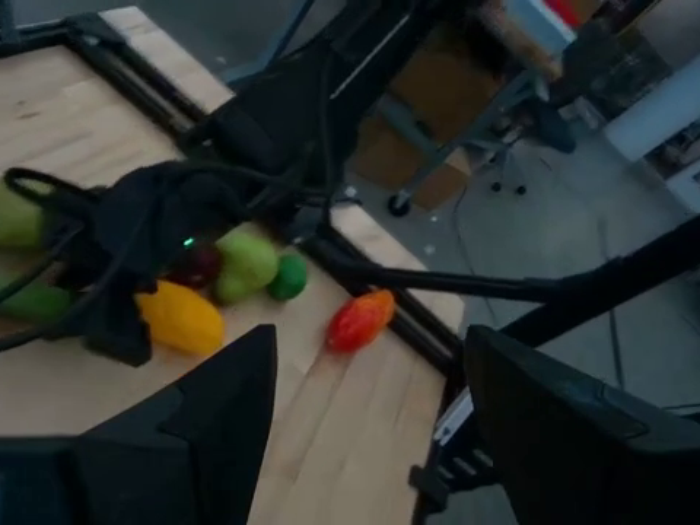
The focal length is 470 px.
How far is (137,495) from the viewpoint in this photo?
0.044m

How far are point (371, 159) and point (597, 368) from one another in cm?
186.6

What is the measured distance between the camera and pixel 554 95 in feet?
12.585

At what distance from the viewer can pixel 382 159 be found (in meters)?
2.445

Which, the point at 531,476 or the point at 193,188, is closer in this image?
the point at 531,476

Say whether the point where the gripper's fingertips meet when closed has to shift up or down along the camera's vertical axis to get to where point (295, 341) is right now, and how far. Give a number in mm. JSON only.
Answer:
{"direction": "down", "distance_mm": 79}

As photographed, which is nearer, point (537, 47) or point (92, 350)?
point (92, 350)

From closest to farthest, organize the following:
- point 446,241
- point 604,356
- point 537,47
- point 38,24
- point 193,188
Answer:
1. point 193,188
2. point 38,24
3. point 537,47
4. point 446,241
5. point 604,356

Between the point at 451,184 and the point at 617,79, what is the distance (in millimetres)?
3765

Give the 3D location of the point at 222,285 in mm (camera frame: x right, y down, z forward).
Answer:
(-144, 26, 527)

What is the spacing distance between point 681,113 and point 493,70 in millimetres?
4101

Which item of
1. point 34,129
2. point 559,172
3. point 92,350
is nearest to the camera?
point 92,350

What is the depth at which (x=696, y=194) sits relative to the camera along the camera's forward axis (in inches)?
221.82

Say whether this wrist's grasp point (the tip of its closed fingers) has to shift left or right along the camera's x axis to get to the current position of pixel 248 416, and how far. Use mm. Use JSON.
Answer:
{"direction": "left", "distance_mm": 24}

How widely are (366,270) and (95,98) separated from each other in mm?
431

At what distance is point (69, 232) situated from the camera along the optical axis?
0.325 metres

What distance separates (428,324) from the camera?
29.53 inches

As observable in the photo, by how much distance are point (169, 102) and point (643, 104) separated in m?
5.831

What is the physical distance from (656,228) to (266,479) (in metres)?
5.914

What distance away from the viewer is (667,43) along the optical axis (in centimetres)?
494.7

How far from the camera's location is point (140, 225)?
297 mm

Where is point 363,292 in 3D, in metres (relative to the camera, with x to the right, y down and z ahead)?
(0.019, 0.044, 0.689)

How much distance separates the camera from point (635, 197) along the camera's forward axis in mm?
5301

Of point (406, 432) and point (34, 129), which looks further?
point (406, 432)

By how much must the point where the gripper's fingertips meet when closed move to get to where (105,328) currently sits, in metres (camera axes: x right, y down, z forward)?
(-0.184, 0.028, 0.226)

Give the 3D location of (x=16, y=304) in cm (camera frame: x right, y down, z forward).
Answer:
(-29.3, 3.6, 40.0)

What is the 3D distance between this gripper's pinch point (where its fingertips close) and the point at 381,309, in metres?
0.524
